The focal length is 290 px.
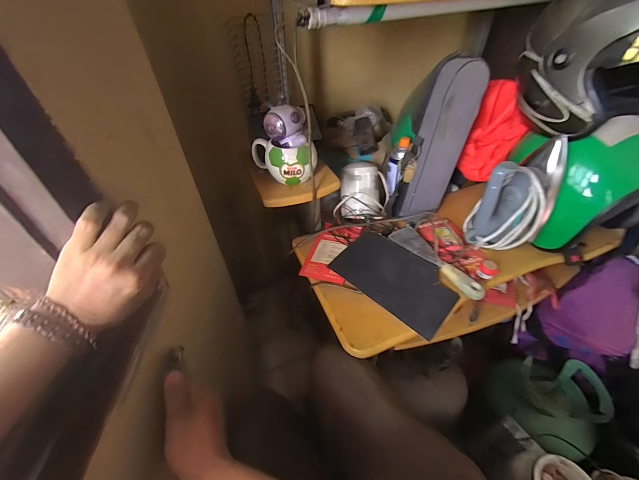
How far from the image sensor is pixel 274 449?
0.483 m

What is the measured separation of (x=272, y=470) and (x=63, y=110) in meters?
0.549

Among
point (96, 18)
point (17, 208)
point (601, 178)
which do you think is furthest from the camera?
point (601, 178)

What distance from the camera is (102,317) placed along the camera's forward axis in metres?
0.268

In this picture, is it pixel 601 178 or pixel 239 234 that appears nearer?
pixel 601 178

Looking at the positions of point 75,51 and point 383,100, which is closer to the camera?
point 75,51

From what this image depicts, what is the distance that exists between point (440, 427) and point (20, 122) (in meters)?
0.897

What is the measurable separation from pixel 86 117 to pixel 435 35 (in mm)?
1063

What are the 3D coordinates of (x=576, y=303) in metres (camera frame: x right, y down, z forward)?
(0.560, 0.137, 0.635)

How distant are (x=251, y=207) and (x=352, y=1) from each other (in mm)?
768

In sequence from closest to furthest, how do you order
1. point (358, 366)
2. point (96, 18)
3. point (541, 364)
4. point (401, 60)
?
point (96, 18), point (358, 366), point (541, 364), point (401, 60)

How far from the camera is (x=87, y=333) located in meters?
0.260

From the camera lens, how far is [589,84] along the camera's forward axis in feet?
1.458

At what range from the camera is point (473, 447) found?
668mm

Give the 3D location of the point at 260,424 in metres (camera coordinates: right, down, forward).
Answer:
(-0.105, 0.327, 0.518)

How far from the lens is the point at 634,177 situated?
0.487 metres

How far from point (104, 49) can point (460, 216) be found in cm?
71.0

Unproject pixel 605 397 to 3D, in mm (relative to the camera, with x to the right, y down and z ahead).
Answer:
(624, 344, 637)

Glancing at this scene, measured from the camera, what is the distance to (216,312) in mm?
636

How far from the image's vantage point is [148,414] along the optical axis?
0.343 meters

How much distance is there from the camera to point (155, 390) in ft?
1.157

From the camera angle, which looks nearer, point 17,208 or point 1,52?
point 1,52

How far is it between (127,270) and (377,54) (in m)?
1.025
